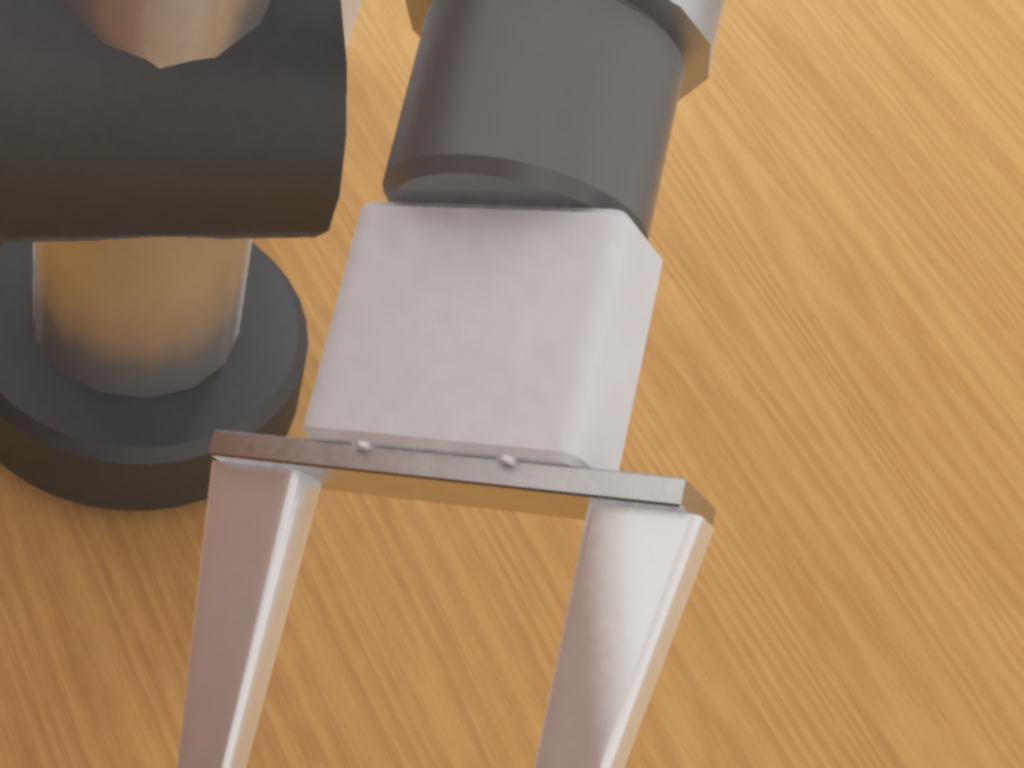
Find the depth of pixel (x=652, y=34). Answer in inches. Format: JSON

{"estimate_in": 15.2}

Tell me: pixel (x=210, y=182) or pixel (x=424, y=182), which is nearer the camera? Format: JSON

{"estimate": "pixel (x=424, y=182)"}

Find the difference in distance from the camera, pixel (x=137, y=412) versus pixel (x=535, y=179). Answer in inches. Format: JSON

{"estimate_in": 9.4}

